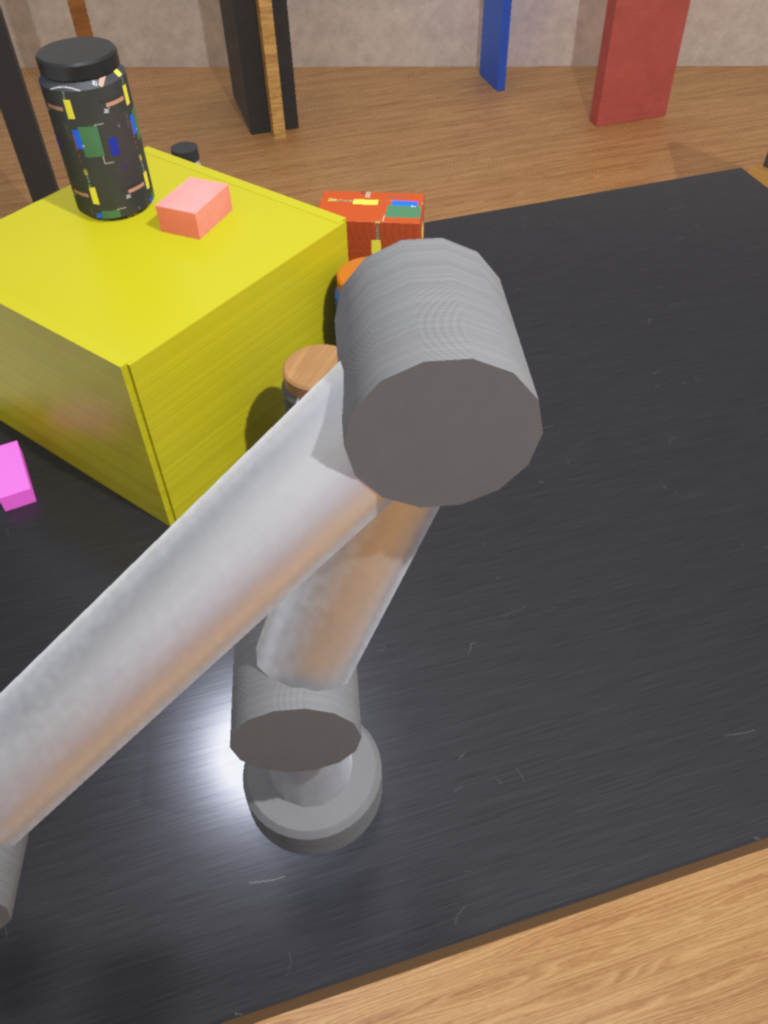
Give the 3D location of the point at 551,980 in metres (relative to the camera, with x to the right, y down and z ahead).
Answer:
(0.262, 0.732, 1.308)

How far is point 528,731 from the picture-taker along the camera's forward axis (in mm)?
633

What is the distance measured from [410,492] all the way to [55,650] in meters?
0.17

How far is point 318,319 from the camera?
823 millimetres

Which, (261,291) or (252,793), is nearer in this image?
(252,793)

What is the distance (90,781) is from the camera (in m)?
0.61

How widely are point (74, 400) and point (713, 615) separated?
0.58 metres

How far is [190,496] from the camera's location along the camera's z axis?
780mm

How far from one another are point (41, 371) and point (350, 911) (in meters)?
0.52

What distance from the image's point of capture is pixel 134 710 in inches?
14.05

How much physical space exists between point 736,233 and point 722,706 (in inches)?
28.84

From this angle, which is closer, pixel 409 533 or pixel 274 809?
pixel 409 533

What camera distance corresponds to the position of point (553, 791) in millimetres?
601

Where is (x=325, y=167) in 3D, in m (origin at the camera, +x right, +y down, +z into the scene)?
(-0.224, -1.319, 3.206)

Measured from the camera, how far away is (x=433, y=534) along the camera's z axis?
76.8 centimetres

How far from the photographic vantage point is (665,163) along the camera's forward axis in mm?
3167

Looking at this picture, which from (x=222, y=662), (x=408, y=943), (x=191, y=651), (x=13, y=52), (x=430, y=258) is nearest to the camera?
(x=430, y=258)
